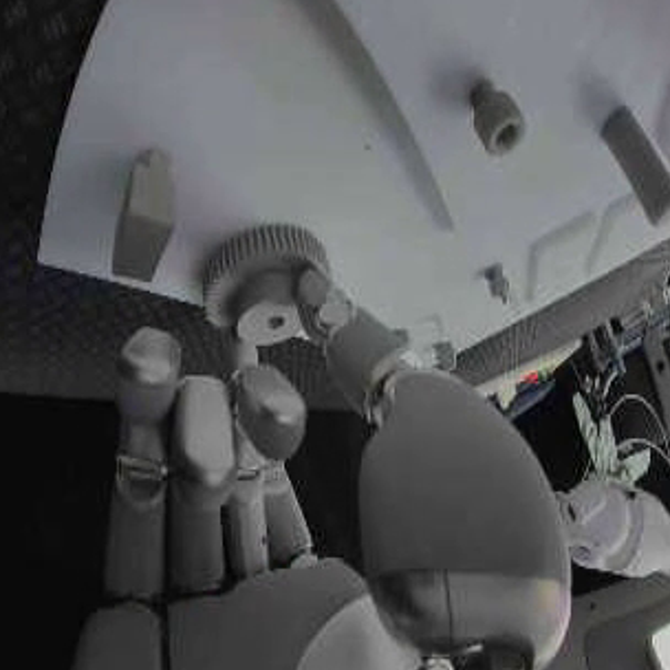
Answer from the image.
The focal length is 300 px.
<question>What's the distance to the toothed gear seen at <254, 272> from the camera position?</question>
<answer>11.7 cm</answer>
<question>Give me the range from the camera to the spot at pixel <488, 148>.</question>
<answer>7.1 cm</answer>
<question>How far does the spot at pixel <364, 67> sit from the spot at pixel <450, 331>?</question>
<answer>24.5 cm</answer>
<question>Kindly provide the distance between the toothed gear seen at <254, 272> and the spot at pixel <261, 104>.</question>
<answer>5.4 cm</answer>
<question>What's the front-to-back distance from the spot at pixel <364, 67> to the spot at pixel <450, 331>, relative to the camera?</question>
<answer>21.3 cm</answer>
<question>distance from camera to the spot at pixel <261, 104>?</question>
<answer>7.6 cm</answer>
<question>Not the pixel distance, the real one: how far is the spot at pixel <98, 373> from the spot at pixel <488, 148>?</question>
<answer>22.5 cm</answer>
<question>Tell me which of the spot at pixel <413, 296> and the spot at pixel <373, 106> is more distant from the lens.</question>
<answer>The spot at pixel <413, 296></answer>
